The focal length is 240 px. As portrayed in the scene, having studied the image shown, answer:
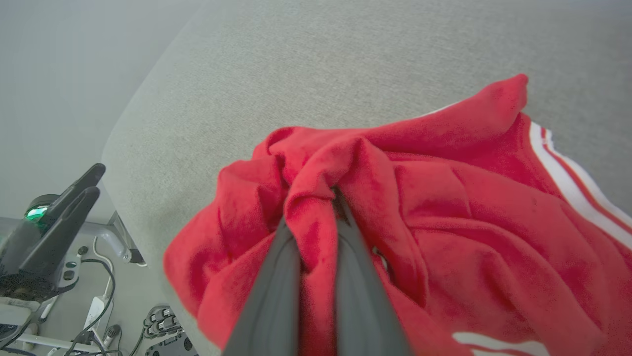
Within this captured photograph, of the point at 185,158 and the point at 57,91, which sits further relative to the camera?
the point at 57,91

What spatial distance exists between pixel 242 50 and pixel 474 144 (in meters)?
0.350

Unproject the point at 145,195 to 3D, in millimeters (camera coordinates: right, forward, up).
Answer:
(-258, 366, -31)

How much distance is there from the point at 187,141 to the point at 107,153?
275 millimetres

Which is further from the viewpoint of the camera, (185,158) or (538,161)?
(185,158)

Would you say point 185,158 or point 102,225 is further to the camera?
point 102,225

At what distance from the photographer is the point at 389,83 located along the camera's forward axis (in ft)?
0.812

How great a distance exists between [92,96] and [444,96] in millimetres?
873

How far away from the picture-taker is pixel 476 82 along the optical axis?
215mm

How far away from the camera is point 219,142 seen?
31.7 cm

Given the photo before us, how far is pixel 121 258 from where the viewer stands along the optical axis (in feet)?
2.837

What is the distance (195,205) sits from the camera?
303mm

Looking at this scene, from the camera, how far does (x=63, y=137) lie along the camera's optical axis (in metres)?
0.649

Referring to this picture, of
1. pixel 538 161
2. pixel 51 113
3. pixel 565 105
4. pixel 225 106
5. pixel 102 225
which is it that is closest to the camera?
pixel 538 161

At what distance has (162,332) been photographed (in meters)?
0.503

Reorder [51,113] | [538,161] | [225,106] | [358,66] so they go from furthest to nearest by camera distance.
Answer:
[51,113]
[225,106]
[358,66]
[538,161]

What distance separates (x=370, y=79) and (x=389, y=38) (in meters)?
0.061

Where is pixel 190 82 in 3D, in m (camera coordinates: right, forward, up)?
(-0.206, 0.400, 0.155)

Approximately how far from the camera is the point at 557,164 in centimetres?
15.9

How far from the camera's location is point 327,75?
284 millimetres

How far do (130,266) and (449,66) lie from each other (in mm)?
1178

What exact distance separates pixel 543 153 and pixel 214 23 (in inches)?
20.74

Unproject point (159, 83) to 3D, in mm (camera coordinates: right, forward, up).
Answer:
(-296, 456, 176)
